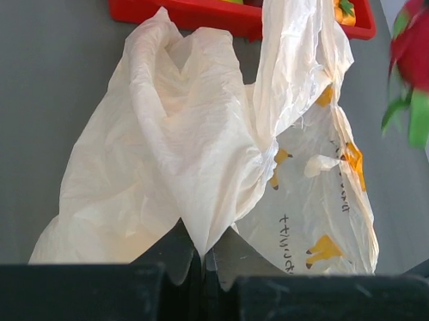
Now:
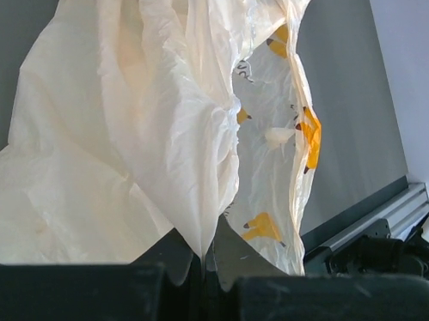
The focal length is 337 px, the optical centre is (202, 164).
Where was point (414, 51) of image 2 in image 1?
out of view
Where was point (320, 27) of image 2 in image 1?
[350, 98]
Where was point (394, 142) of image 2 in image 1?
out of view
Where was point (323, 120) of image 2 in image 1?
hidden
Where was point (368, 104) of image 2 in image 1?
[404, 172]
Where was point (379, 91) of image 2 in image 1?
[415, 158]
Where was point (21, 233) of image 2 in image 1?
hidden
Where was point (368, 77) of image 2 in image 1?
[403, 145]
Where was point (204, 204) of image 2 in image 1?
moved
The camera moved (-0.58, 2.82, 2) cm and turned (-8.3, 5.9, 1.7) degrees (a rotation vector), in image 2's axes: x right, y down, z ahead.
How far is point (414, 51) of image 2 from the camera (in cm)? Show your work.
In image 1: out of view, so can't triangulate
Depth: about 70.8 cm
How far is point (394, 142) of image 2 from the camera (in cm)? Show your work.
In image 1: out of view, so can't triangulate
Depth: about 70.7 cm
